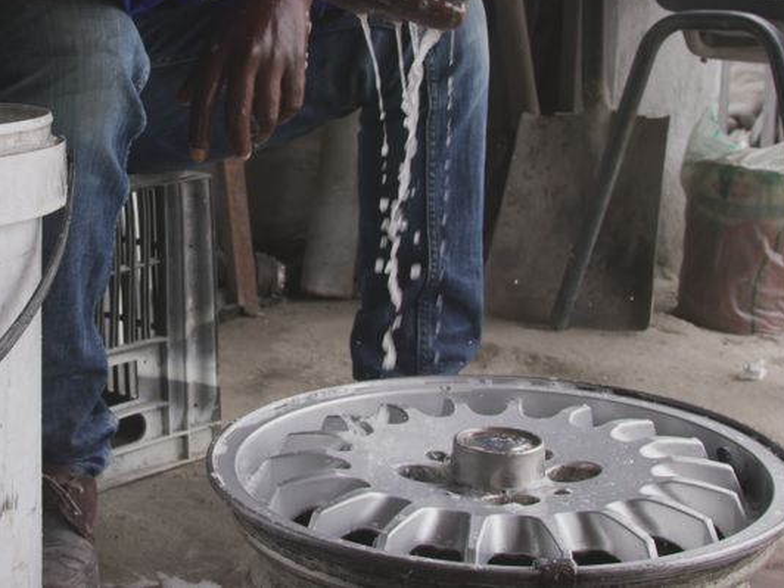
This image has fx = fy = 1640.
Operator: Compute the norm of the vector from the metal milk crate at x=161, y=327 to the blue jeans at x=151, y=133. Give it in m.
Robot: 0.20
Operator: quick q: the shovel farther from cam than the surface at x=264, y=30? Write 1 for yes and 0 for no.
Robot: 1
Operator: I want to know how far the metal milk crate is from the camera. Give it in m.
Robot: 1.49
Operator: hey which is further back, the blue jeans or the surface at x=289, y=208
Robot: surface at x=289, y=208
Operator: Which is the more faraway one, the surface at x=52, y=0 or the plastic bag?
Robot: plastic bag
Operator: What's the distance from my viewpoint to the surface at x=229, y=77, in m?
Robot: 1.30
